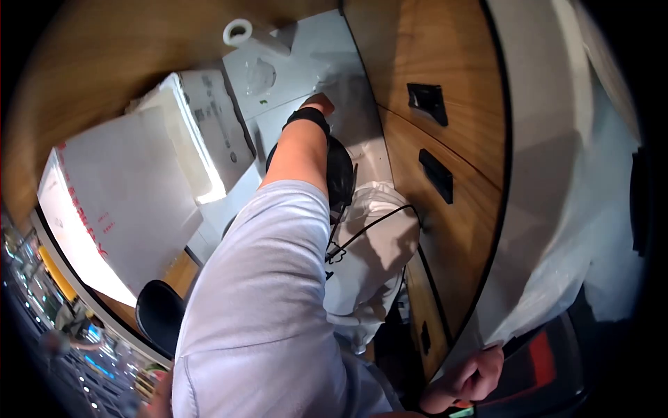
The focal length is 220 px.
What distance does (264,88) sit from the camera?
27.88 inches

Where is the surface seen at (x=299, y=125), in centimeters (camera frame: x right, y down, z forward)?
(-3.3, -11.8, 30.2)

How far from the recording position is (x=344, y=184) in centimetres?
91.0

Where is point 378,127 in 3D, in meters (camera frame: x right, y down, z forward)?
(0.215, -0.290, 0.750)

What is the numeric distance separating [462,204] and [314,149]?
208 millimetres

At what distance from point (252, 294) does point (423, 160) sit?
0.332 metres

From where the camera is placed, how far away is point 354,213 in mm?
531

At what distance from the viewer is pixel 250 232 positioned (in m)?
0.169

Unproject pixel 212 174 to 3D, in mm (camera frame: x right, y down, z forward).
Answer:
(-347, -97, 613)

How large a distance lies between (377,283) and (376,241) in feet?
0.274

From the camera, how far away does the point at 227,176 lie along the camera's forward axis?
673 millimetres

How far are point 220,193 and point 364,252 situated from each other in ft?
1.650

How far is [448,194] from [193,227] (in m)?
0.695

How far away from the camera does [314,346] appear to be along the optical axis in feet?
0.362

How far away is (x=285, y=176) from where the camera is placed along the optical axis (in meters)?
0.230

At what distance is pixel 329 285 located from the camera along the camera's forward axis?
0.338m

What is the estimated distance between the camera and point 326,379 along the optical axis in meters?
0.105

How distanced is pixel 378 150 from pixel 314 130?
2.012 feet
